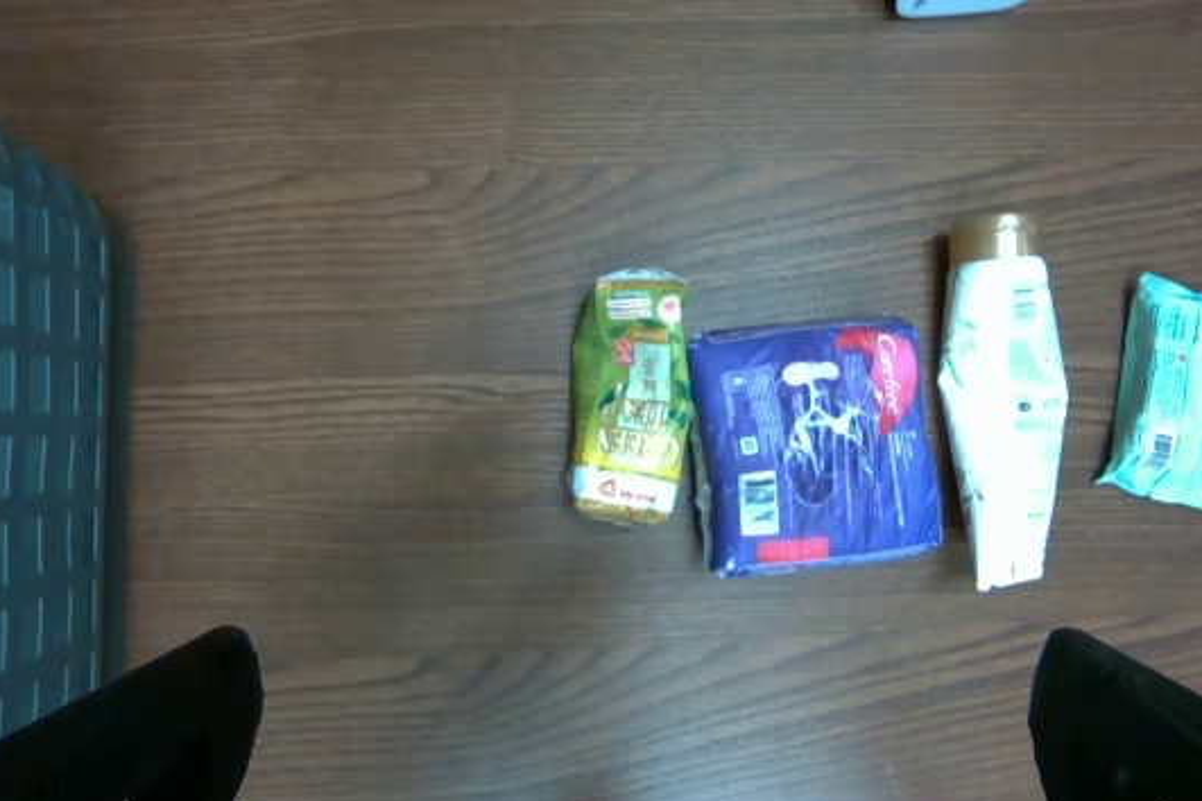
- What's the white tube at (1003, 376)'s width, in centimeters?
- Around 7 centimeters across.
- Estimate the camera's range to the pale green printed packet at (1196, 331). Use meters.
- The camera is 0.43 meters from the pale green printed packet at (1196, 331).
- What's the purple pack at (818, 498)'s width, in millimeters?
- I'd put it at 120 millimeters.
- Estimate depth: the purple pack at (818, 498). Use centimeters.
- 38 centimeters from the camera.
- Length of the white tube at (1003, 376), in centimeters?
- Looks like 21 centimeters.
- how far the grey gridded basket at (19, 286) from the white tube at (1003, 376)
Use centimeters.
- That's roughly 48 centimeters.
